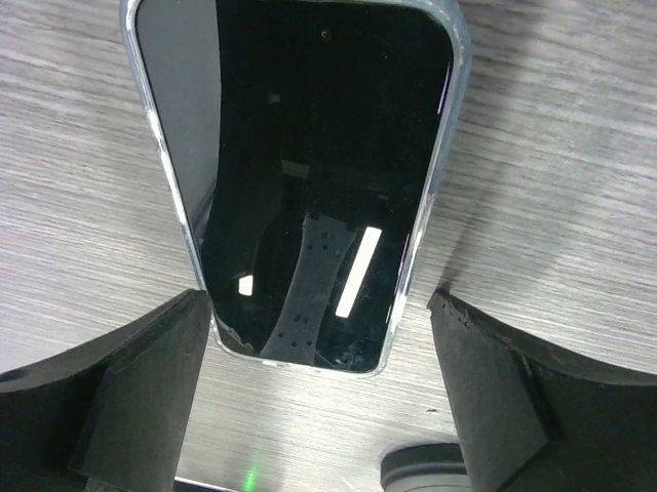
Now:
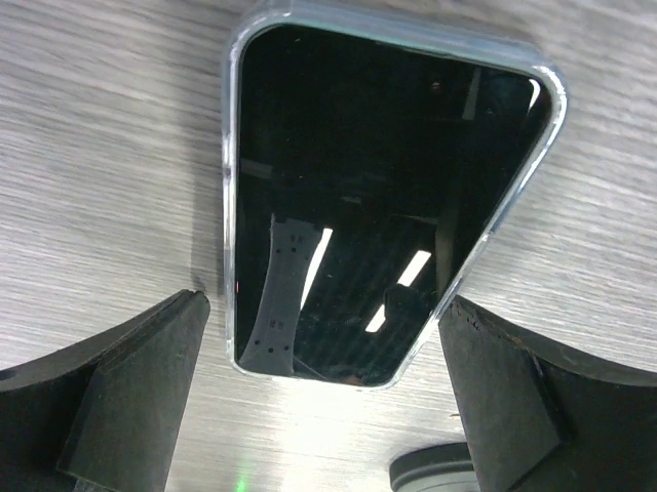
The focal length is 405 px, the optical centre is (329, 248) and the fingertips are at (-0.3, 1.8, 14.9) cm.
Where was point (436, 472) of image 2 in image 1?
[420, 472]
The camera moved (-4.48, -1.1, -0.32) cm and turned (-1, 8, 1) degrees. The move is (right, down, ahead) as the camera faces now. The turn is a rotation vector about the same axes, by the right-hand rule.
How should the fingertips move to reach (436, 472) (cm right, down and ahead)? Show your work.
Same point in image 1: (420, 472)
Lens distortion: small
With the camera's turn undone = (420, 472) rotated by (1, -8, -1) degrees = (365, 457)
Parallax in x = 365 − 436 = -71 px
Pixels from centre = 365 − 329 = 36 px
Depth = (focal length × move right − pixels from centre × move ahead) ÷ parallax = (405 × (-4.48) − 36 × (-0.32)) ÷ (-71) = (-1814.4 − (-11.52)) ÷ (-71) = -1802.88 ÷ (-71) = 25.4 cm
Right of the camera ≈ 6.8 cm
Down from the camera ≈ 14.3 cm
From the fingertips = (right, down, depth) − fingertips = (6.8, 14.3, 25.4) − (-0.3, 1.8, 14.9) = (7.1, 12.5, 10.5) cm
Would the fingertips close on that exact spot? no
